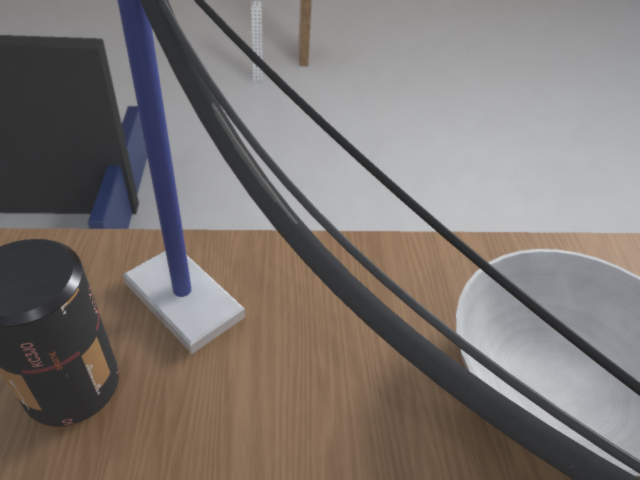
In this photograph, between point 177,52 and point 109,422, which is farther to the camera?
point 109,422

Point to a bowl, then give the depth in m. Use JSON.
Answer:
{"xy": [548, 356], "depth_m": 0.446}

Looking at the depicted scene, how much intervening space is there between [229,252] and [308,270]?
0.074 metres

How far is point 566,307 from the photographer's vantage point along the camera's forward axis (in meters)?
0.463

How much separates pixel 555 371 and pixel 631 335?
68mm

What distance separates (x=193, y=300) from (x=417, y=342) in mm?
246

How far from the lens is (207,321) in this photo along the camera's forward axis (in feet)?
1.429

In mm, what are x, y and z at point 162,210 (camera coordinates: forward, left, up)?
(385, 108, 20)

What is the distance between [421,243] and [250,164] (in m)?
0.286

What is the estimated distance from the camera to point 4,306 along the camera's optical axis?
0.997 feet

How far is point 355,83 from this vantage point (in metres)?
2.569

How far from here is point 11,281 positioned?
0.316 meters

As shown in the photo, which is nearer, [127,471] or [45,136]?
[127,471]

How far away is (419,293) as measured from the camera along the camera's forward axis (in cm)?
48.9

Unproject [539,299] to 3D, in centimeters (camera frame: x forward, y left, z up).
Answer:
(46.4, -18.2, -4.9)

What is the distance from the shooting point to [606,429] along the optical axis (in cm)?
40.3

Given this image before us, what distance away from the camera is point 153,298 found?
1.470 feet

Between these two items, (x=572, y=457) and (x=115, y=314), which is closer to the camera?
(x=572, y=457)
